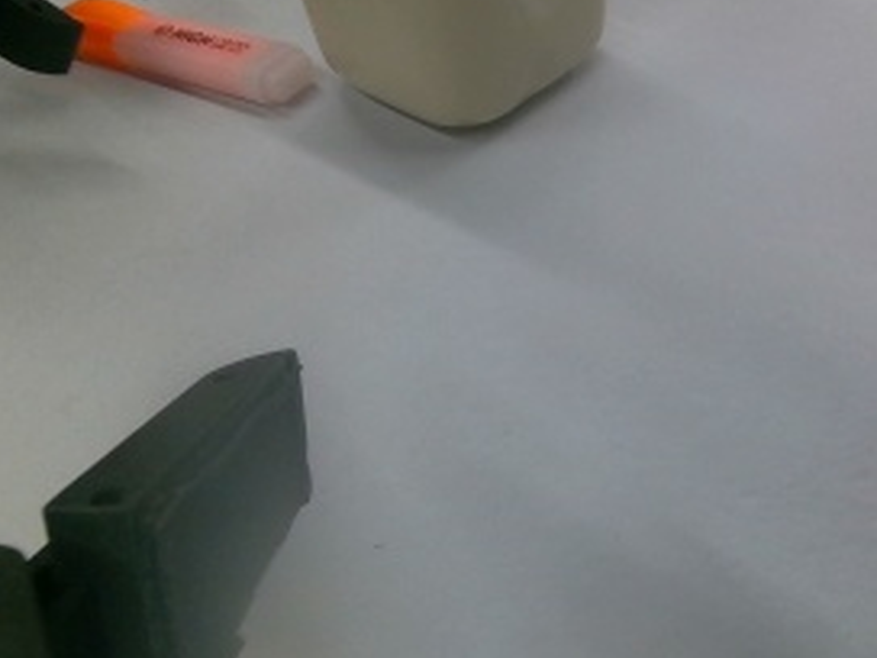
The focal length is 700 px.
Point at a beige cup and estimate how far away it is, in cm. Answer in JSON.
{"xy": [453, 27], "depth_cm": 19.3}
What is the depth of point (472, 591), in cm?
13.5
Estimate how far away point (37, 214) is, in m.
0.217
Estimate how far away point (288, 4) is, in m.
0.294
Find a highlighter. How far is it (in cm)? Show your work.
Position in the image: (230, 62)
Endpoints: (180, 82), (195, 22)
Size in the image = sqrt((195 - 180)**2 + (82 - 22)**2) = 62 px
True size ~ 2.3 cm
Distance from the camera = focal length * true size / size in the image = 700 * 2.3 / 62 = 26.0 cm
